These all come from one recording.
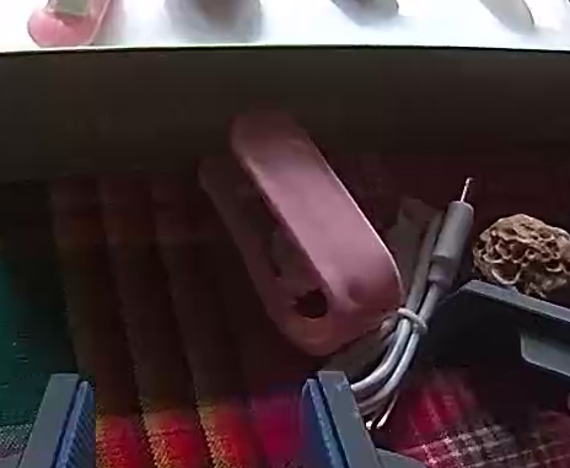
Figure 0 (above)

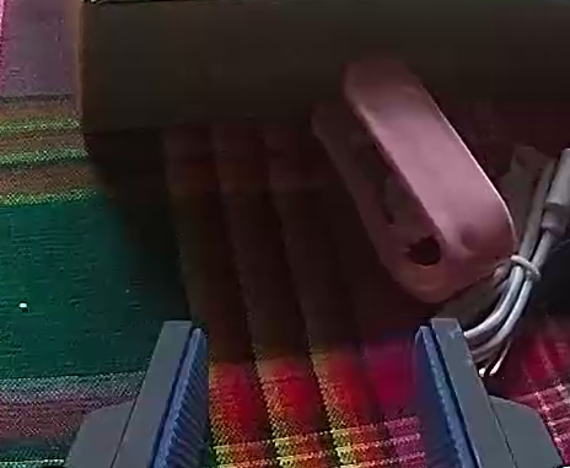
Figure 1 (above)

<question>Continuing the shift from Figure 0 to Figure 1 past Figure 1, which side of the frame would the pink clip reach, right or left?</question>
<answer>right</answer>
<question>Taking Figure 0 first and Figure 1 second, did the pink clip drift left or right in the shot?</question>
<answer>right</answer>
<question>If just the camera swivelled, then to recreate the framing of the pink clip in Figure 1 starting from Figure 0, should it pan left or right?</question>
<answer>left</answer>
